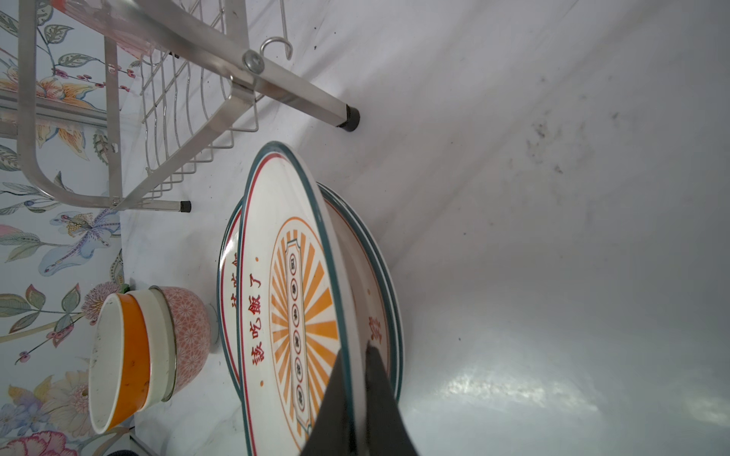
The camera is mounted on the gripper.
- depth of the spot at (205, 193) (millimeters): 339
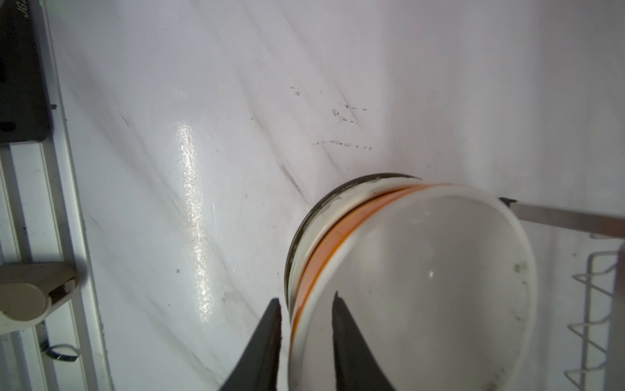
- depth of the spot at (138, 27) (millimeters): 158
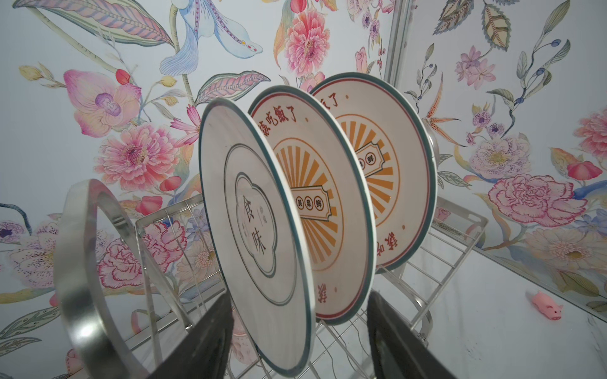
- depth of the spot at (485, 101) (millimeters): 533
